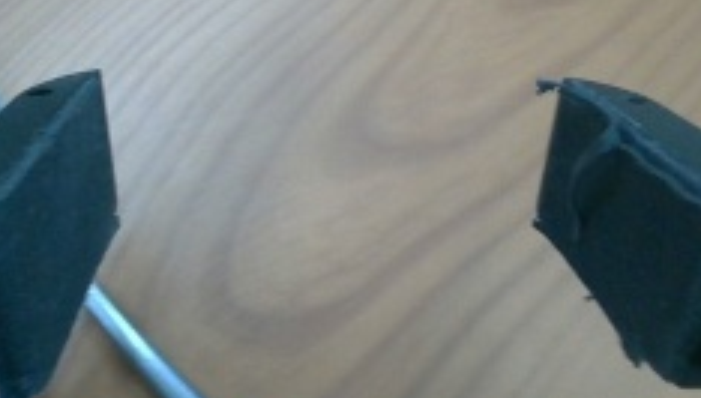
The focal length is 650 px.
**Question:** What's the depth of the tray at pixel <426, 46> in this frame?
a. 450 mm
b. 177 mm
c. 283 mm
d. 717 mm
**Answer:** b

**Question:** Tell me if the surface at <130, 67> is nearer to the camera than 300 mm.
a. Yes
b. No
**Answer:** a

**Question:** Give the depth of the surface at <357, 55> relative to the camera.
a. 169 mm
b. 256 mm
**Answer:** a

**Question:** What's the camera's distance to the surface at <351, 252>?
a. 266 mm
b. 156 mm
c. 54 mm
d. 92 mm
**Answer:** b

